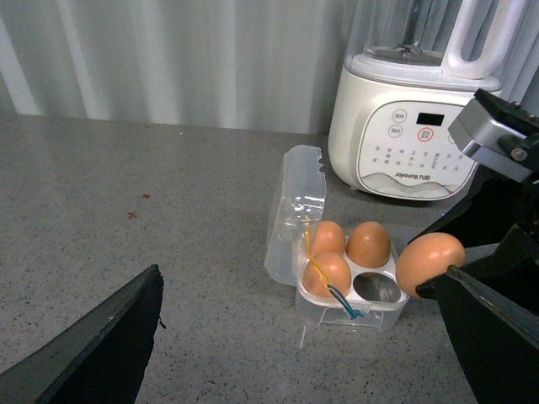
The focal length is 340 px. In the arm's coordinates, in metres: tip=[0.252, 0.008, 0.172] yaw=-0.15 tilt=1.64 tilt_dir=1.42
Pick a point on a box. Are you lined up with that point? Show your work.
Box: at (376, 300)
Going straight down, the gripper lands: below the image
Gap right in the image ≈ 0.096 m
Gap up in the image ≈ 0.157 m
Image right, in the arm's axes = (cos(yaw), sin(yaw)) = (cos(-0.15), sin(-0.15)) = (0.989, -0.149)
Image up, in the arm's axes = (-sin(yaw), cos(yaw)) = (0.149, 0.989)
Move = gap right × image right + gap up × image up = 0.096 × (0.989, -0.149) + 0.157 × (0.149, 0.989) = (0.118, 0.141) m
New position = tip + move = (0.252, 0.008) + (0.118, 0.141) = (0.370, 0.149) m
Distance to move = √(0.118² + 0.141²) = 0.184 m
Lined up (within 0.02 m)? 0.184 ≥ 0.02, so no
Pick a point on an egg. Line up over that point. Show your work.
Egg: at (427, 257)
Going straight down, the gripper lands: below the image
Gap right in the image ≈ 0.105 m
Gap up in the image ≈ 0.113 m
Image right, in the arm's axes = (cos(yaw), sin(yaw)) = (cos(-0.15), sin(-0.15)) = (0.989, -0.149)
Image up, in the arm's axes = (-sin(yaw), cos(yaw)) = (0.149, 0.989)
Move = gap right × image right + gap up × image up = 0.105 × (0.989, -0.149) + 0.113 × (0.149, 0.989) = (0.121, 0.096) m
New position = tip + move = (0.252, 0.008) + (0.121, 0.096) = (0.373, 0.104) m
Distance to move = √(0.121² + 0.096²) = 0.154 m
Lined up to begin with (within 0.02 m)? 0.154 ≥ 0.02, so no
